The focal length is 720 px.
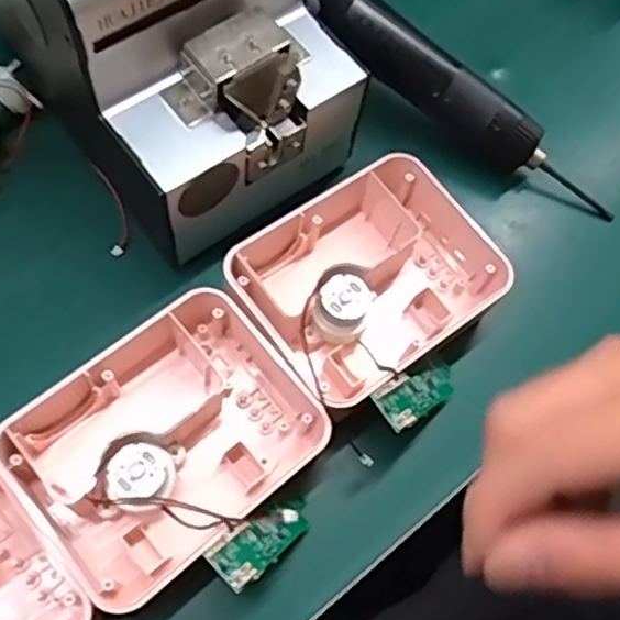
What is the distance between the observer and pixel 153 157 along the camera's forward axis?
1.095 feet

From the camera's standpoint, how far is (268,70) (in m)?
0.340

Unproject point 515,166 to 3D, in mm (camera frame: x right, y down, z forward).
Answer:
(122, -86, 429)

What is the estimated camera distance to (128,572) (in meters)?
0.330

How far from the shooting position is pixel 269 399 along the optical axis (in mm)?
367

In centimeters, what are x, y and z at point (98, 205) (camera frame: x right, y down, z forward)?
(-12.0, -5.9, 40.5)

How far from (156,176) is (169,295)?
0.092 metres

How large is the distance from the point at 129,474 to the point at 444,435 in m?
0.165

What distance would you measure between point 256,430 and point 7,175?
0.665ft

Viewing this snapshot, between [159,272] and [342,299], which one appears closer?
[342,299]

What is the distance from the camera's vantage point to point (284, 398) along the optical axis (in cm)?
36.6

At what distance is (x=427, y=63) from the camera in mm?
410

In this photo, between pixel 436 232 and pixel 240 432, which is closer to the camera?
pixel 240 432

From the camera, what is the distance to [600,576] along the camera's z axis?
210 mm

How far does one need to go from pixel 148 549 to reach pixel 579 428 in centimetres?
20.7

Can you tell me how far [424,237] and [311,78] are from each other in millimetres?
111

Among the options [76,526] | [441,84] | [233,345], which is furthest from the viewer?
[441,84]

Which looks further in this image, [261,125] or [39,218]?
[39,218]

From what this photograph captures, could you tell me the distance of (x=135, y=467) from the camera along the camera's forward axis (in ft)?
1.036

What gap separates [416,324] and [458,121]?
12.4cm

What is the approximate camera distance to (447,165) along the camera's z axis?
1.455 feet

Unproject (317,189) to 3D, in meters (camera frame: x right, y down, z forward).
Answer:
(0.004, -0.076, 0.451)

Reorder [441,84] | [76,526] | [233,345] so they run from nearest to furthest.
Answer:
[76,526], [233,345], [441,84]
